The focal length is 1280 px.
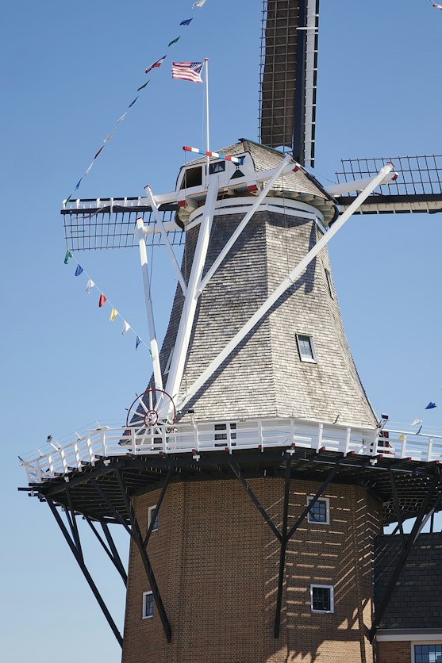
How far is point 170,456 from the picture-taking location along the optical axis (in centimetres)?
3656

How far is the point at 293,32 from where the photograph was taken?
46692mm

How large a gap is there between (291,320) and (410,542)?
825 centimetres

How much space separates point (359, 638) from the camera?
38.0 m

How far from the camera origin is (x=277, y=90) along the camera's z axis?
46924mm

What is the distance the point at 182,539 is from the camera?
37.8 meters

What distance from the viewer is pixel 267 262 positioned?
41812mm

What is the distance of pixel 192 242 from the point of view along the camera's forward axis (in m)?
43.9

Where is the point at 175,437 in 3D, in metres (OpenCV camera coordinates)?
(-1.31, 3.06, 36.85)

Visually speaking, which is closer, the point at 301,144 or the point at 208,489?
the point at 208,489

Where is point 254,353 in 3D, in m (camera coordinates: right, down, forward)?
(1.05, 0.69, 40.05)

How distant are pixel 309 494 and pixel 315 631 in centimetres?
405

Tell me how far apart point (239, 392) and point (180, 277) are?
18.4 ft

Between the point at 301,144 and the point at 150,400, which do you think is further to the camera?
the point at 301,144

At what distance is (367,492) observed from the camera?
40.4 metres

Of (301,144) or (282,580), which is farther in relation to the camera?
(301,144)

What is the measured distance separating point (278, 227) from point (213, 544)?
36.9 ft

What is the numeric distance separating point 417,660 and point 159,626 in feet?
25.5

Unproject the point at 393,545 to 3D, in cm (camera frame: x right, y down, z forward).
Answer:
(556, 687, 4079)

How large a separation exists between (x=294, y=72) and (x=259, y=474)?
16.4m

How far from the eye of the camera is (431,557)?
3990 cm
